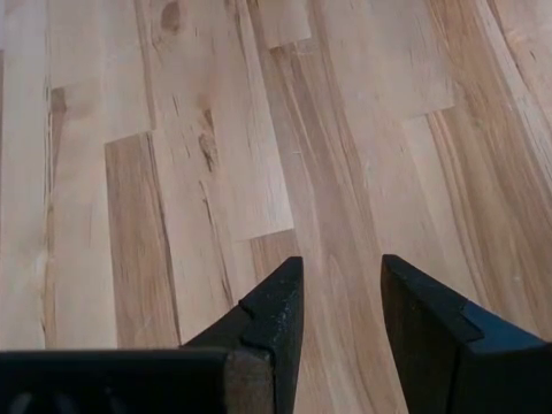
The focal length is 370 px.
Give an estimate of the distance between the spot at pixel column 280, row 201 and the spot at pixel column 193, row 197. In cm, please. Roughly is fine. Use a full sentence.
The direct distance between the spot at pixel column 280, row 201 and the spot at pixel column 193, row 197 works out to 6 centimetres.
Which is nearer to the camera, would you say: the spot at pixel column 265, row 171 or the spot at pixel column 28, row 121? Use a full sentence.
Of the spot at pixel column 265, row 171 and the spot at pixel column 28, row 121, the camera is closer to the spot at pixel column 265, row 171.
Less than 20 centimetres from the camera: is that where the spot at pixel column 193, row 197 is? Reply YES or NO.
NO
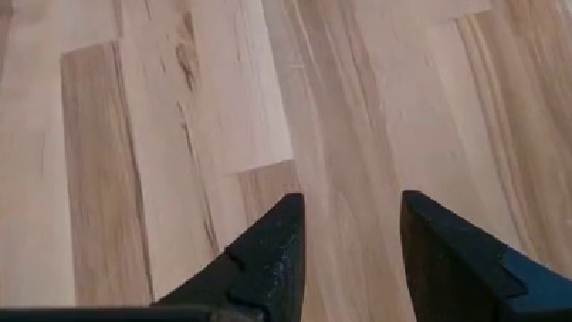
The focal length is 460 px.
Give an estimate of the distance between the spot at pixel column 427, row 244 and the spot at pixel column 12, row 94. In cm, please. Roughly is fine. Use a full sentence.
The direct distance between the spot at pixel column 427, row 244 and the spot at pixel column 12, row 94 works out to 29 centimetres.
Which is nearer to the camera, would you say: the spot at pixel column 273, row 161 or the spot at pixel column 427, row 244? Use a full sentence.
Of the spot at pixel column 273, row 161 and the spot at pixel column 427, row 244, the camera is closer to the spot at pixel column 427, row 244.
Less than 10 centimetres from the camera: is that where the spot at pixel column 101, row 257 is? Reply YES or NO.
NO
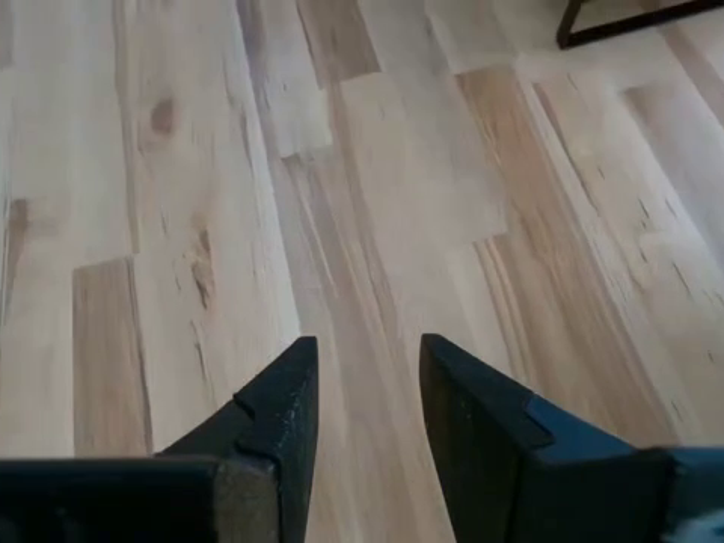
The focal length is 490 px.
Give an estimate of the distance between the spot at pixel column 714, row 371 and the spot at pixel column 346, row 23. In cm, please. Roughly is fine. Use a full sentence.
The direct distance between the spot at pixel column 714, row 371 and the spot at pixel column 346, row 23 works out to 31 centimetres.
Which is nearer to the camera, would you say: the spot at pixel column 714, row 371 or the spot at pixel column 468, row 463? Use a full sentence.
Of the spot at pixel column 714, row 371 and the spot at pixel column 468, row 463, the camera is closer to the spot at pixel column 468, row 463.
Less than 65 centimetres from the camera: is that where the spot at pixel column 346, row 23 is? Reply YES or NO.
YES
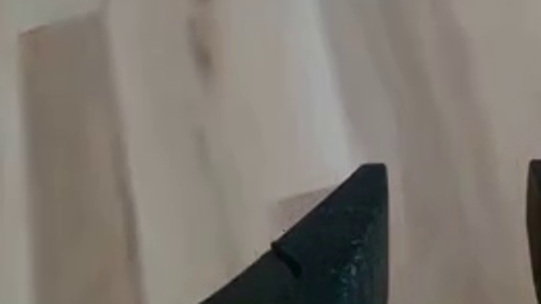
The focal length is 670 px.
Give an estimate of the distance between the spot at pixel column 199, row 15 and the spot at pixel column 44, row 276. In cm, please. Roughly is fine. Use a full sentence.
The direct distance between the spot at pixel column 199, row 15 and the spot at pixel column 44, row 276 works out to 12 centimetres.
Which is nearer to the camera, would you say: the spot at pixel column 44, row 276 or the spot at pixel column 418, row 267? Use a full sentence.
Of the spot at pixel column 44, row 276 and the spot at pixel column 418, row 267, the camera is closer to the spot at pixel column 418, row 267.
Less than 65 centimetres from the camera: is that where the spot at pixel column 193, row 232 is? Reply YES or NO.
YES
